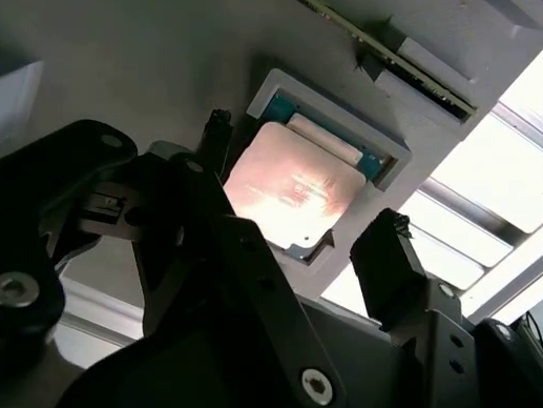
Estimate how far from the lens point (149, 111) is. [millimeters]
The camera is 151 millimeters from point (149, 111).

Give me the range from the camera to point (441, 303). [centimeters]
Point (441, 303) sits about 11 centimeters away.

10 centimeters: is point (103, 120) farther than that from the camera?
yes

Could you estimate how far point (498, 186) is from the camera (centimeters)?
Depth: 17 centimeters.

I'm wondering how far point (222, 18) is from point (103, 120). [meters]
They're about 0.06 meters apart.

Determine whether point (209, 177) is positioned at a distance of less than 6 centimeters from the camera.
no

